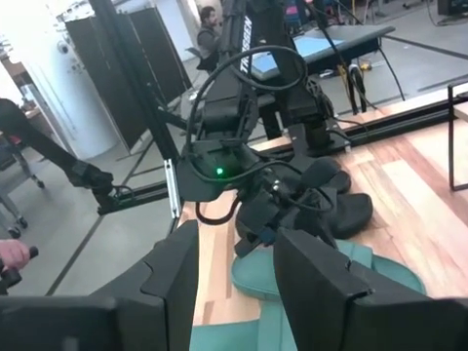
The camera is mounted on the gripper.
Q1. I need the approach-axis distance from the fingertips to the teal slide. A rough figure will do.
A1. The teal slide: 170 mm.

Q2. Which direction and how far sideways to align the fingertips with the teal slide? A rough figure will do.
A2. Looks like 51 mm right.

Q3. Does the robot need to move its hand up or down, as its camera sees things, to point at the teal slide?
A3. Down in the wrist-cam view.

